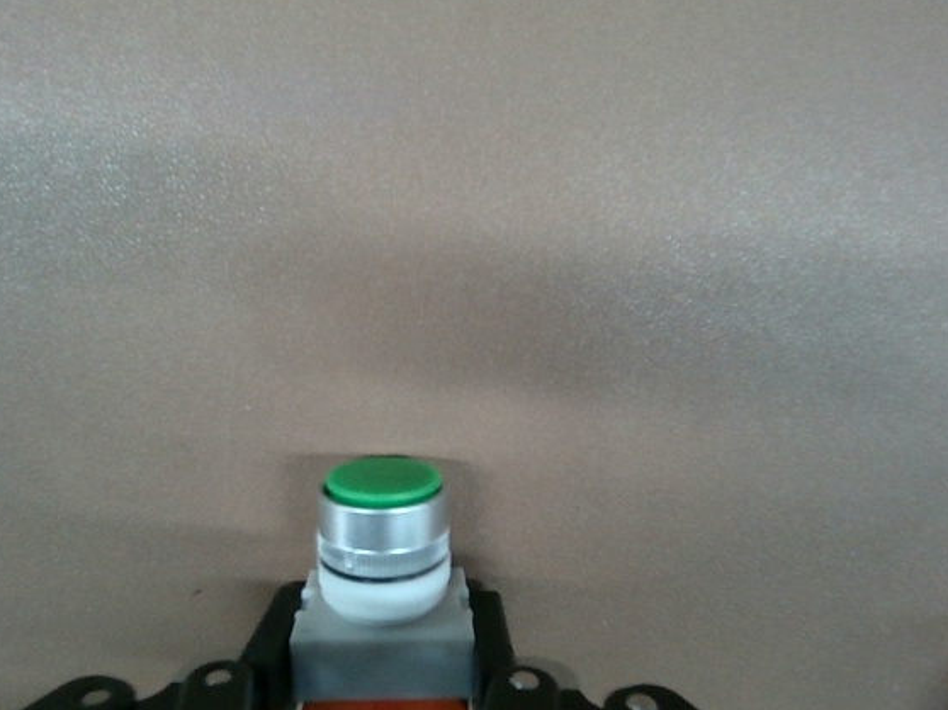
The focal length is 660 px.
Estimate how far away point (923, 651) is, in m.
0.165
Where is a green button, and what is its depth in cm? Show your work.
Position in the image: (378, 483)
Endpoints: (325, 482), (442, 482)
Size in the image = 442 - 325 = 117 px
Real size: about 2.4 cm
Depth = focal length * real size / size in the image = 660 * 2.4 / 117 = 13.5 cm
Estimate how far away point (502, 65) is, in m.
0.128
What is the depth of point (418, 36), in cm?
12.6
